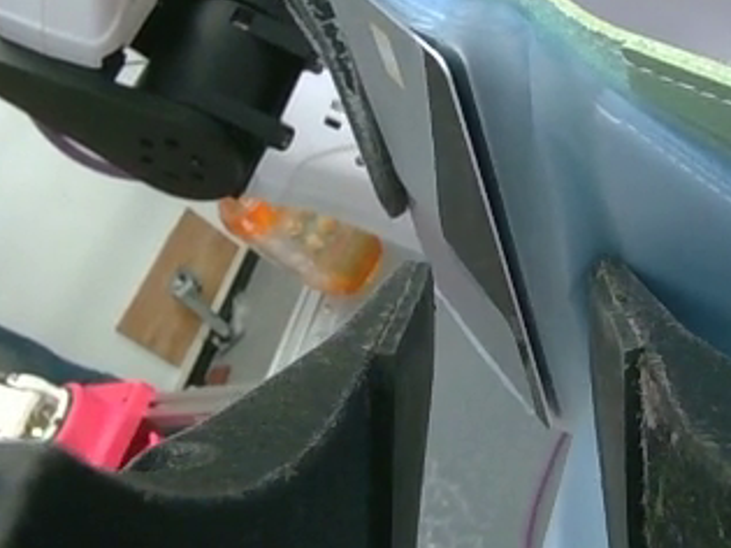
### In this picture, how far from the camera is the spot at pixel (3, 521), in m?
Roughly 0.036 m from the viewpoint.

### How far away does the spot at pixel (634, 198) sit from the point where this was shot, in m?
Roughly 0.128 m from the viewpoint.

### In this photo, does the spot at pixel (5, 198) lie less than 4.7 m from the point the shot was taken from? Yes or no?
yes

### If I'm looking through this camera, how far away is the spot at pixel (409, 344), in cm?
Around 11.3 cm.

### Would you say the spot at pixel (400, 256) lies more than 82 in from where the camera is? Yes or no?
no

